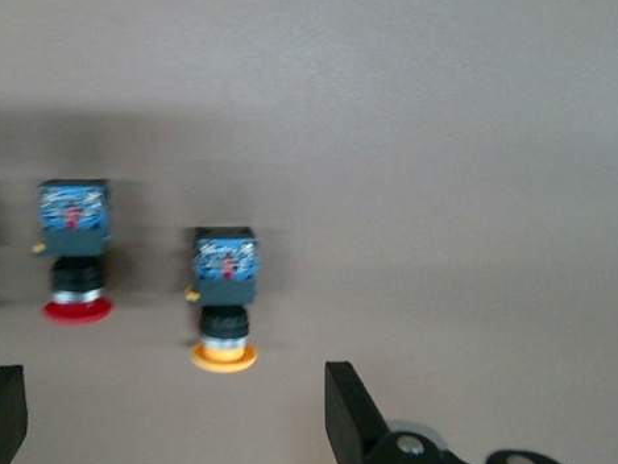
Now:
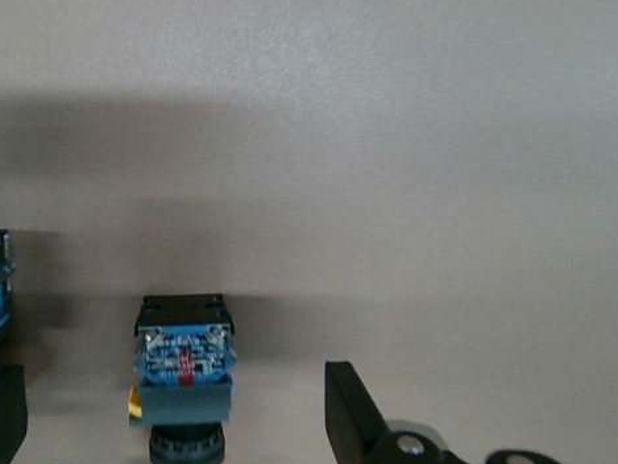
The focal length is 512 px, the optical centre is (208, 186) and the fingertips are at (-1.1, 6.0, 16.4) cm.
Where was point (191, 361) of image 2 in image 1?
[230, 263]
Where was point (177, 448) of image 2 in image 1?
[219, 321]
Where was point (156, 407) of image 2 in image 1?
[206, 293]
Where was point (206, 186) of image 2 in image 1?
[240, 155]
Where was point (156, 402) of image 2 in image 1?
[206, 290]
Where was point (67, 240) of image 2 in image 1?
[147, 187]
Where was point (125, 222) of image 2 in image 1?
[186, 175]
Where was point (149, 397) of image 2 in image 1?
[202, 287]
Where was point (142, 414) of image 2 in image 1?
[197, 298]
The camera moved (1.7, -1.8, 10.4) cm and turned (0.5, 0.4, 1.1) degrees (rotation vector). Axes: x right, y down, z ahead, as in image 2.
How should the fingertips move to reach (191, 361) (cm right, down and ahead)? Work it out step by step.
Match in image 1: (230, 263)
Lens distortion: small
With the camera's turn undone = (230, 263) rotated by (-0.5, -0.4, -1.1) degrees = (228, 267)
Parallax in y = 267 - 361 = -94 px
Pixels from centre = 267 - 186 = 81 px
Depth = (focal length * move down - pixels from centre * move ahead) / parallax = (512 * (-1.8) - 81 * 10.4) / (-94) = (-921.6 - 842.4) / (-94) = -1764 / (-94) = 18.8 cm
Right of the camera = (x - centre x) * depth / focal length = (191 - 208) * 18.8 / 512 = -0.6 cm
Down from the camera = (y - centre y) * depth / focal length = (361 - 186) * 18.8 / 512 = 6.4 cm
From the fingertips = (right, down, depth) - fingertips = (-0.6, 6.4, 18.8) - (-1.1, 6.0, 16.4) = (0.5, 0.4, 2.4) cm
Between the fingers? no
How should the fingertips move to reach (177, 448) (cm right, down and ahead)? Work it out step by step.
Match in image 1: (219, 321)
Lens distortion: small
With the camera's turn undone = (219, 321) rotated by (-0.5, -0.4, -1.1) degrees = (218, 326)
Parallax in y = 326 - 448 = -122 px
Pixels from centre = 326 - 186 = 140 px
Depth = (focal length * move down - pixels from centre * move ahead) / parallax = (512 * (-1.8) - 140 * 10.4) / (-122) = (-921.6 - 1456) / (-122) = -2377.6 / (-122) = 19.5 cm
Right of the camera = (x - centre x) * depth / focal length = (177 - 208) * 19.5 / 512 = -1.2 cm
Down from the camera = (y - centre y) * depth / focal length = (448 - 186) * 19.5 / 512 = 10.0 cm
From the fingertips = (right, down, depth) - fingertips = (-1.2, 10.0, 19.5) - (-1.1, 6.0, 16.4) = (-0.1, 4.0, 3.1) cm
Between the fingers? no
